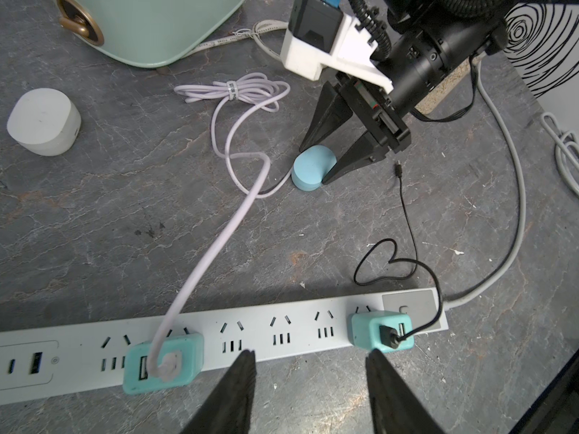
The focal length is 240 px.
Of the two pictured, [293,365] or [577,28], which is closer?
[293,365]

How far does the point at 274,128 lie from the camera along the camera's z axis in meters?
0.325

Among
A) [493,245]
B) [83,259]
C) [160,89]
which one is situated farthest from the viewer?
[493,245]

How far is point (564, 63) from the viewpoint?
0.465 m

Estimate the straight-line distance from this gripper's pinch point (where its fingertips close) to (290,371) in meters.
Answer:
0.170

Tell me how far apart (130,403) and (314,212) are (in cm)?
23.6

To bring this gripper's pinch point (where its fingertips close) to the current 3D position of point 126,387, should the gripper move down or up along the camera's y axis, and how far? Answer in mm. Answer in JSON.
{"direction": "down", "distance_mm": 44}

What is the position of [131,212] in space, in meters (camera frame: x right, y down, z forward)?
(-0.157, -0.004, 0.259)

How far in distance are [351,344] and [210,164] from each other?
0.775 ft

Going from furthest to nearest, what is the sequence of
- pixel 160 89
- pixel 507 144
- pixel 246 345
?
pixel 507 144 → pixel 160 89 → pixel 246 345

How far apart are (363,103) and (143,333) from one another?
0.266 m

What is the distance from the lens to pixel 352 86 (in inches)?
9.23

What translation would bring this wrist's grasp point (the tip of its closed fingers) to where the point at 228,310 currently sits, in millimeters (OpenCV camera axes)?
(-61, 25, 123)

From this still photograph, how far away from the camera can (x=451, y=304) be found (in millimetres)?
274

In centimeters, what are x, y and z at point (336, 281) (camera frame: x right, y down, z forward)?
(5.5, 7.0, 27.5)

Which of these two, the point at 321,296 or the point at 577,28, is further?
the point at 577,28

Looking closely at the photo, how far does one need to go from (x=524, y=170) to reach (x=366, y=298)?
41.2 centimetres

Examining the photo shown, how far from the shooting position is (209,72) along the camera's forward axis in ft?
1.091

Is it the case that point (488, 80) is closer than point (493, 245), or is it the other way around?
point (493, 245)

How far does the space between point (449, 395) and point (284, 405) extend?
0.617 ft

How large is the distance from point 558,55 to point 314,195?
0.640 meters

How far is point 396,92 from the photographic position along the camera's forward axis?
0.706 feet

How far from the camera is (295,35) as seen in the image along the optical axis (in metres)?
0.160

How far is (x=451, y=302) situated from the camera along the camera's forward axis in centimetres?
27.6

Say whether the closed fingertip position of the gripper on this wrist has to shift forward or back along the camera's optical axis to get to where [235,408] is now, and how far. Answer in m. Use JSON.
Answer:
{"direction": "back", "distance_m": 0.022}

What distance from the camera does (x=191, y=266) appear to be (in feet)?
0.830

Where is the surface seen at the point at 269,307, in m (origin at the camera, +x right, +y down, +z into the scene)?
(-0.017, 0.077, 0.224)
